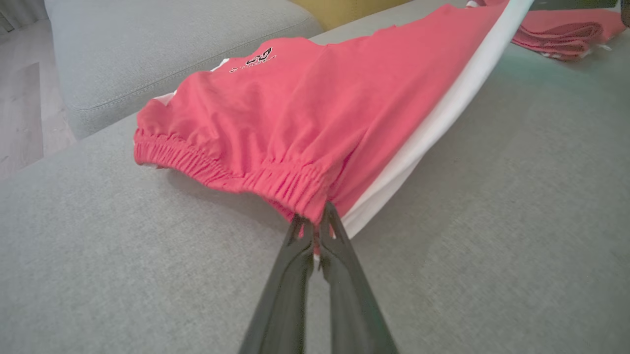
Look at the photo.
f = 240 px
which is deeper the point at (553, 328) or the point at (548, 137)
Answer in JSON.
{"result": "point at (548, 137)"}
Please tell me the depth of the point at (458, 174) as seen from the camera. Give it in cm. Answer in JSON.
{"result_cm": 18.2}
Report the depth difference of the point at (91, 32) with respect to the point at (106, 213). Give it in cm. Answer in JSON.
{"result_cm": 33.5}
